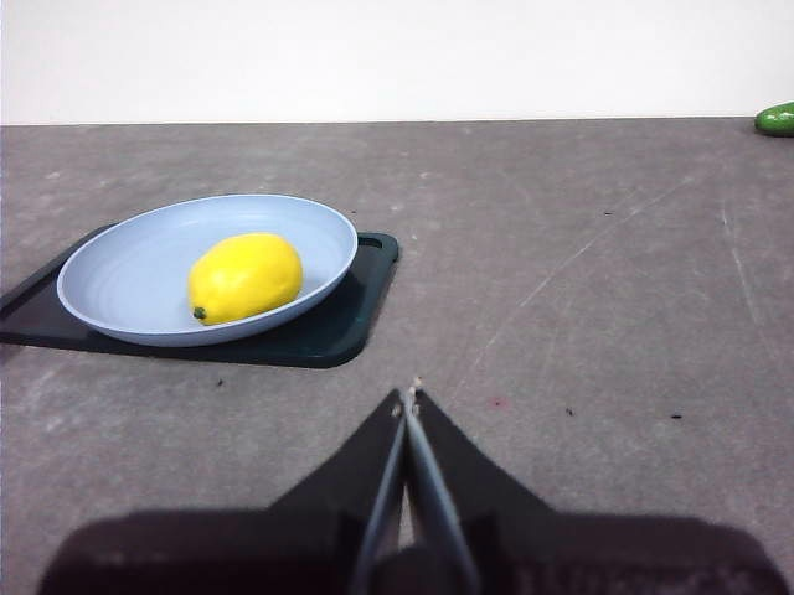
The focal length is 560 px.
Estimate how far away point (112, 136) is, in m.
0.752
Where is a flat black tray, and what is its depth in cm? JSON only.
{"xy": [335, 325], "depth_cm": 35.6}
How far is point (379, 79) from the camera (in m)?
0.717
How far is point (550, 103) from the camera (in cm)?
70.7
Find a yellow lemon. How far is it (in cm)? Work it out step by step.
Position in the image: (246, 278)
Opposite edges: (188, 290), (300, 262)
Apparent size = √((300 − 188)² + (290 − 262)²) = 115 px
Physical size ≈ 6.8 cm
Distance = focal length × physical size / apparent size = 560 × 6.8 / 115 = 33.1 cm
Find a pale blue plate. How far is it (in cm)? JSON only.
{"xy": [124, 273], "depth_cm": 40.5}
